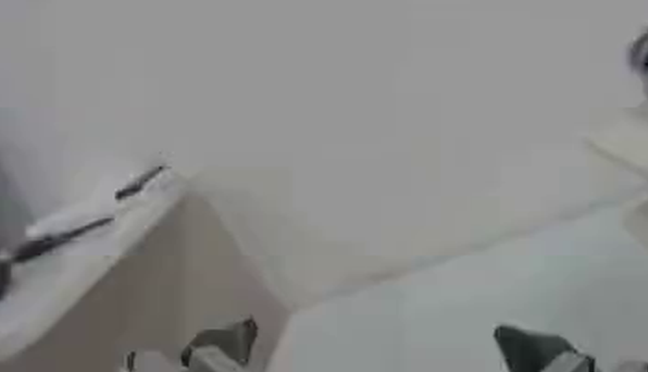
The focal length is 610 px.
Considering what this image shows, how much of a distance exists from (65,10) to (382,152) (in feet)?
1.331

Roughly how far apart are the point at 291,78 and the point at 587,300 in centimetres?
39.2

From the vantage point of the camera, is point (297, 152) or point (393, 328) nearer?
point (393, 328)

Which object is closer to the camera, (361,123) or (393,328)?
(393,328)

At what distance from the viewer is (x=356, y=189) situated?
2.418 feet

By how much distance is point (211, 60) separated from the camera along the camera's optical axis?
0.712 meters

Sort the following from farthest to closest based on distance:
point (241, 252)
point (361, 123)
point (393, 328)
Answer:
1. point (241, 252)
2. point (361, 123)
3. point (393, 328)

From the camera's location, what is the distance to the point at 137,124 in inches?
29.68

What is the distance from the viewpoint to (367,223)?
2.458ft

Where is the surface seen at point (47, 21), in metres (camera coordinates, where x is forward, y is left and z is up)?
(0.729, 0.326, 0.195)

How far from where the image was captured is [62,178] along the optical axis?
79.3 cm

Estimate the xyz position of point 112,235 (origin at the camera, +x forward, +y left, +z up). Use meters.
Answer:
(0.598, 0.204, -0.048)

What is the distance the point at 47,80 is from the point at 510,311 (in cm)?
59.8

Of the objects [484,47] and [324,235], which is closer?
[484,47]

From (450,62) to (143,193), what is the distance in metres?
0.368

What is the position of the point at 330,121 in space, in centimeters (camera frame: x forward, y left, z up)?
(71.4, -0.8, 7.6)

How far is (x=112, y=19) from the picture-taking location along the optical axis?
0.716m

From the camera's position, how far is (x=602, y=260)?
1.931 ft

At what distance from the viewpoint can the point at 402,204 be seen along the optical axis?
734mm

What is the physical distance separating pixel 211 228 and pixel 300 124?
0.598 ft

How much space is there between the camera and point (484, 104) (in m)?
0.678

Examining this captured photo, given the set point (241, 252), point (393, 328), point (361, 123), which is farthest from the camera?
point (241, 252)

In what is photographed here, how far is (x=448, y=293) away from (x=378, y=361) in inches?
4.56
